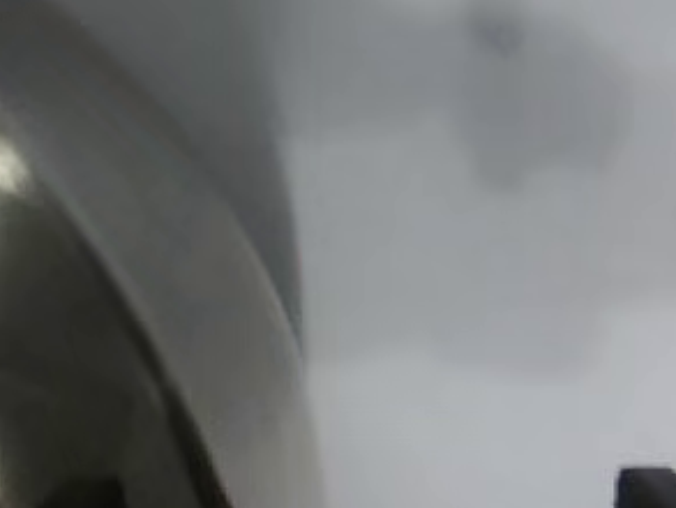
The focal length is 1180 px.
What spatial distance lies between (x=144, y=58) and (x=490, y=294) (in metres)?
0.067

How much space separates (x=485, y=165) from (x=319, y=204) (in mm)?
27

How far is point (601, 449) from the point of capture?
0.180m

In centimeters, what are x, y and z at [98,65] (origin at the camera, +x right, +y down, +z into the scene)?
(-3.8, -3.0, 18.7)

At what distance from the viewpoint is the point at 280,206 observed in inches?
7.43

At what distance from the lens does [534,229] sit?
0.177 m

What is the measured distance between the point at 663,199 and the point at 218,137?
0.229ft

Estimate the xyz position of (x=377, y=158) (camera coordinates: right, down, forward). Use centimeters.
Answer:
(0.6, -1.5, 18.2)

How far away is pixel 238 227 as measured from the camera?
0.622 ft

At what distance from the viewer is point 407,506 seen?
0.630 ft

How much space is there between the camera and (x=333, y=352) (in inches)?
7.51

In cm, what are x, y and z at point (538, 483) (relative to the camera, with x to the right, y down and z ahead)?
(3.1, 3.6, 18.4)

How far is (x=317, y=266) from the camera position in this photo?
18.9cm

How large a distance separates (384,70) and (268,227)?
3.2cm

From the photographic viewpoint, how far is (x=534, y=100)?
0.569 ft

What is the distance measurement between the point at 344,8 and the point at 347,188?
2.8 centimetres

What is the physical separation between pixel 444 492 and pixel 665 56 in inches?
2.98

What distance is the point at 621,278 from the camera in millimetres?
174
